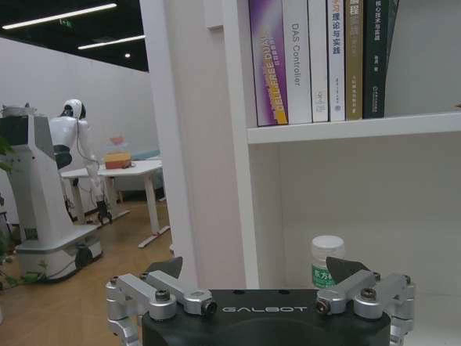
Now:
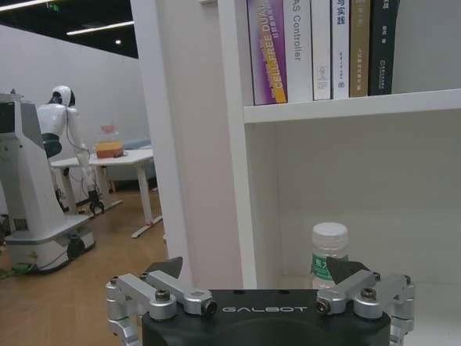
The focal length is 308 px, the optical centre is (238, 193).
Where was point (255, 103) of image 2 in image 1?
[258, 124]
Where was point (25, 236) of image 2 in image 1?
[35, 245]
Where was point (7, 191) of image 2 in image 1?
[19, 201]
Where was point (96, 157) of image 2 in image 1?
[105, 168]
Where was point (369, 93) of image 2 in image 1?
[363, 116]
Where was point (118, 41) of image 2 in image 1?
[128, 55]
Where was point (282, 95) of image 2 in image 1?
[284, 117]
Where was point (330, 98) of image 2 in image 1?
[328, 120]
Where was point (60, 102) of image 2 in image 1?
[71, 114]
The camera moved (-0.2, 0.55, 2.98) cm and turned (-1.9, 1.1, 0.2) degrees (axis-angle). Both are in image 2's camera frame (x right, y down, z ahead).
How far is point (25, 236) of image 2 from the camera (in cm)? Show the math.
Match in image 1: (35, 245)
Lens distortion: small
With the camera's turn undone = (35, 245) rotated by (1.9, -1.1, -0.2) degrees = (28, 236)
Parallax in x = 28 − 25 = 3 px, too small to triangulate
Depth by eye ≈ 223.7 cm
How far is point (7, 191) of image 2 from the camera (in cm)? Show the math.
Match in image 1: (19, 201)
Lens distortion: small
With the camera's turn undone = (19, 201) rotated by (1.9, -1.1, -0.2) degrees = (10, 192)
Parallax in x = 10 − 7 = 3 px, too small to triangulate
Depth by eye ≈ 217.1 cm
